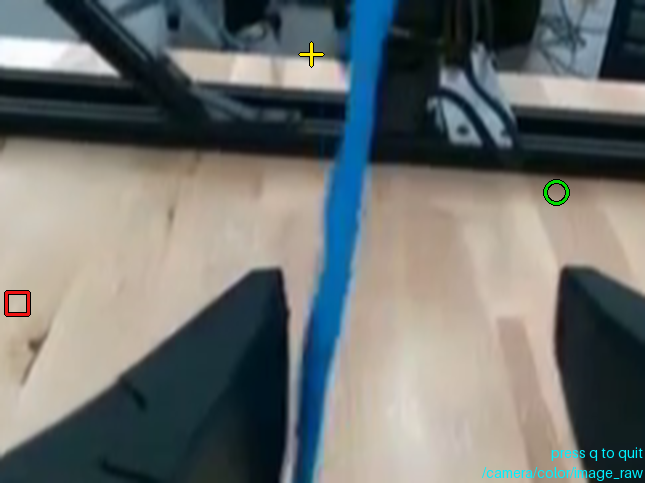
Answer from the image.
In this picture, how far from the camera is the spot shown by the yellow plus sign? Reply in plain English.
The distance from the camera to the spot shown by the yellow plus sign is 257.2 centimeters.
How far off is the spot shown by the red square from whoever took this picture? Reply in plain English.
From where the picture was taken, the spot shown by the red square is about 43.7 centimeters away.
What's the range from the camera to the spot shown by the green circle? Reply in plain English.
Looking through the camera, the spot shown by the green circle is about 56.8 centimeters away.
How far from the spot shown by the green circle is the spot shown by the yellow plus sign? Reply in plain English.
The estimated distance from the spot shown by the green circle to the spot shown by the yellow plus sign is 208.2 centimeters.
